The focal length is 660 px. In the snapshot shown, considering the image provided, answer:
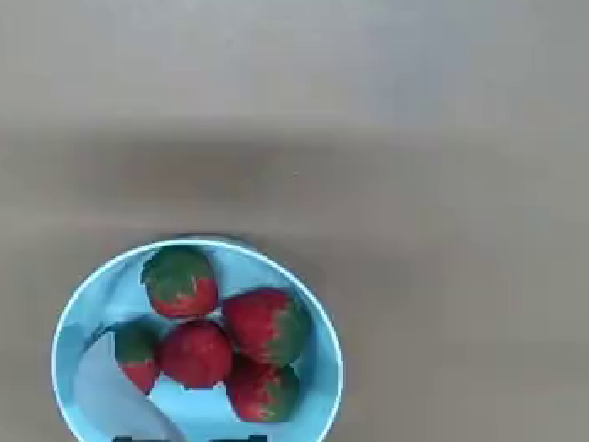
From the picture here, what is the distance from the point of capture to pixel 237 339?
277mm

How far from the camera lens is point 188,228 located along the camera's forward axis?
294mm

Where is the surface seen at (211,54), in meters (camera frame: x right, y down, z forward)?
(-0.035, -0.070, 0.278)

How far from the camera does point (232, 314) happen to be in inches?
11.00

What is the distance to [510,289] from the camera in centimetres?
31.6

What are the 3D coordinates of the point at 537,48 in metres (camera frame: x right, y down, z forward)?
(0.101, -0.072, 0.291)

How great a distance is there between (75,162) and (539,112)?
204mm

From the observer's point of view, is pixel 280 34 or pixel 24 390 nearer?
pixel 280 34

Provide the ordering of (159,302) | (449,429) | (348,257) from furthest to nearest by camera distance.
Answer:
(449,429)
(348,257)
(159,302)

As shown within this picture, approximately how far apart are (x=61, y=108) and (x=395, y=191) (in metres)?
0.151

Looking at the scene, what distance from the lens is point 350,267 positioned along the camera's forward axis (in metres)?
0.306

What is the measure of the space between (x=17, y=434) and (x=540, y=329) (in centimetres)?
26.3

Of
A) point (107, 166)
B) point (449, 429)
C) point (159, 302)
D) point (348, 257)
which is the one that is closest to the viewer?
point (159, 302)

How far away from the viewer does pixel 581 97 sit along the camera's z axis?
11.71 inches

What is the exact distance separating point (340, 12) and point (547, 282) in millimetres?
157

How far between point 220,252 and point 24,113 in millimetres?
104

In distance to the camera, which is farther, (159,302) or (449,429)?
(449,429)

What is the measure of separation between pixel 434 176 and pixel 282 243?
0.074 m

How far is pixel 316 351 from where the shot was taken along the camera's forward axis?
28.3cm

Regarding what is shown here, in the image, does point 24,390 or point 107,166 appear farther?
point 24,390

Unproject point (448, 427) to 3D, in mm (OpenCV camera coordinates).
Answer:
(77, 105, 331)

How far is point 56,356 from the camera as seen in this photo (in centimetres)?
25.4

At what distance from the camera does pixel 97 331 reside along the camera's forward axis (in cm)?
28.2
